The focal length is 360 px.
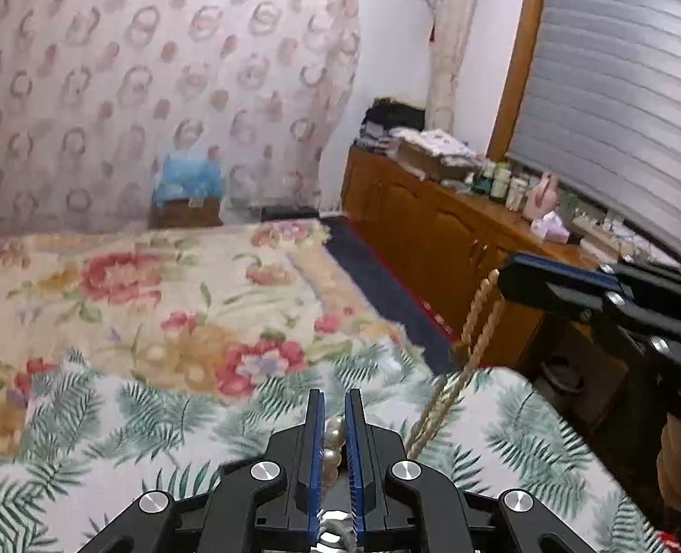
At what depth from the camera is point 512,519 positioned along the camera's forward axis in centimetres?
5.5

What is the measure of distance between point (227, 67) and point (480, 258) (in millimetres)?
1573

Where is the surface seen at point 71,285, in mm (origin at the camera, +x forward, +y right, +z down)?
(839, -781, 5)

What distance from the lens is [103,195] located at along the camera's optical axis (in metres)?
1.587

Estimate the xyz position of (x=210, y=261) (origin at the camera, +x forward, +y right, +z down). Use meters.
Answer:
(1.103, -0.412, -0.052)

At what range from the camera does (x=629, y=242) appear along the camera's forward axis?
1.202 metres

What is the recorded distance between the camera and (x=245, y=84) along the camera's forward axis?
1.702m

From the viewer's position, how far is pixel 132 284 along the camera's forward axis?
916 millimetres

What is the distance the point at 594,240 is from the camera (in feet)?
4.418

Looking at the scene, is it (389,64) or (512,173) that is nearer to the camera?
(512,173)

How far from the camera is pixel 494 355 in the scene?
1420mm

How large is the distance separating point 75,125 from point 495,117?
7.212 feet

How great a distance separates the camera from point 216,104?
1.696 m

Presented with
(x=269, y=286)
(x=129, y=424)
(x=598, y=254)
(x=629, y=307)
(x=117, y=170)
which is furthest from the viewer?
(x=117, y=170)

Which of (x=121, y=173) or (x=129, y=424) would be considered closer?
(x=129, y=424)

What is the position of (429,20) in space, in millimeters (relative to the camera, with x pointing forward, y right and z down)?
(1912, 589, -1725)

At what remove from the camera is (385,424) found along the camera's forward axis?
34.7 cm

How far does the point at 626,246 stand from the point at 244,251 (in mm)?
1545

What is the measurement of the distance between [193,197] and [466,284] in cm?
137.8

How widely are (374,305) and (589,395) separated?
111.7 cm

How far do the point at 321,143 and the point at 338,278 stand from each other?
3.981 ft

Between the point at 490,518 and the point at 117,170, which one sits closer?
the point at 490,518

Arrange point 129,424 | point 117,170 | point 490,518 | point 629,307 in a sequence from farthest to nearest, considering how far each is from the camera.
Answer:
point 117,170, point 129,424, point 629,307, point 490,518
